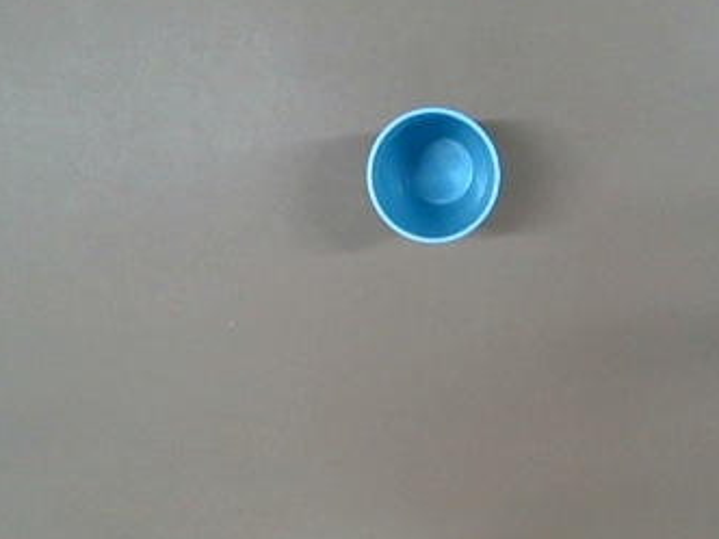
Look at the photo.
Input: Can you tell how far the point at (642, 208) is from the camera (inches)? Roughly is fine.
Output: It's roughly 23 in from the lens.
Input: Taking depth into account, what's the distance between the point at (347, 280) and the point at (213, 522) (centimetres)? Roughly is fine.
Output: That's roughly 21 cm.
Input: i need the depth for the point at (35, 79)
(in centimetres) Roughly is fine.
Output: I'd say 61 cm.
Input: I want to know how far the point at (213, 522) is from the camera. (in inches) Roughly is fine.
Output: Roughly 25 in.
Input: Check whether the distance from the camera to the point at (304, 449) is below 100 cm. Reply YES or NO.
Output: YES.
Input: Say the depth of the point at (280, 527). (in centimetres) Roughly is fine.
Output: Estimated at 64 cm.
